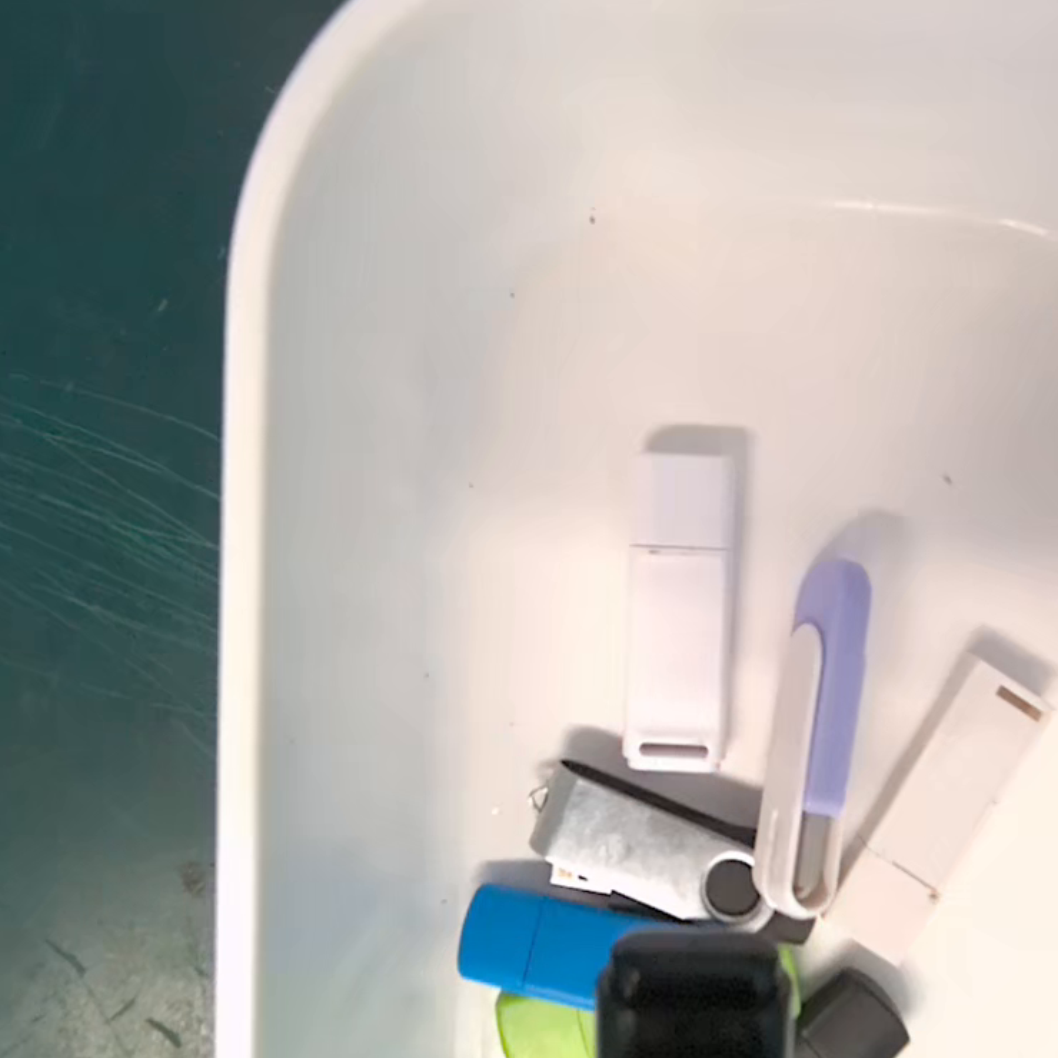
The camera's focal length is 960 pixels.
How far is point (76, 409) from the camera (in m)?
0.19
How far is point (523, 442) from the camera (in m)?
0.19
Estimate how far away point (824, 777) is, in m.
0.19
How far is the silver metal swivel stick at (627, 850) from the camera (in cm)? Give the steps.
Physical size ≈ 4.6 cm
Opposite edges: (537, 812), (755, 905)
Size in pixels = √((755 − 537)² + (905 − 812)²) = 237 px
Depth = focal length × physical size / size in pixels = 960 × 4.6 / 237 = 18.6 cm
